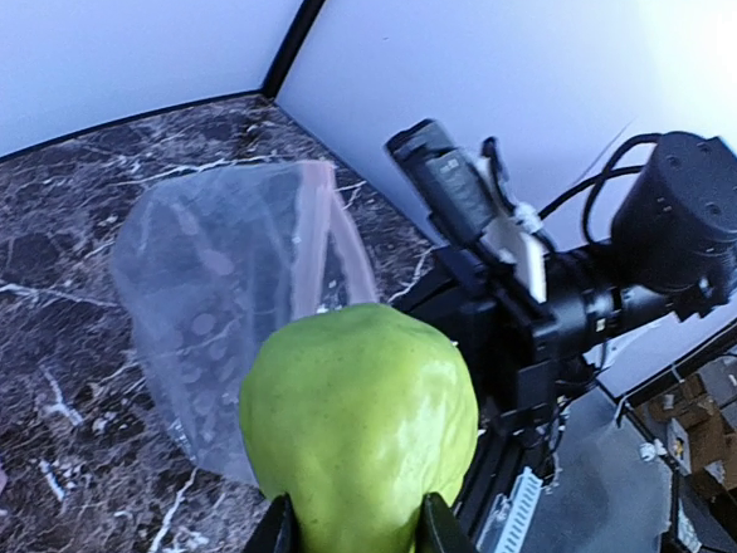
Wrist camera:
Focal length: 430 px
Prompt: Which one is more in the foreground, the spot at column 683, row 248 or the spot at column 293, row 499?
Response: The spot at column 293, row 499.

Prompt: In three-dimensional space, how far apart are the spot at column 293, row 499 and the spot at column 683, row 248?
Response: Approximately 17.6 cm.

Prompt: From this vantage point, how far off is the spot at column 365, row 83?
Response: Approximately 79.0 cm.

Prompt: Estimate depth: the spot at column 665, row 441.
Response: Approximately 238.6 cm.

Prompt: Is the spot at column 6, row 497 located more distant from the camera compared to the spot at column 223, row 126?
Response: Nope.

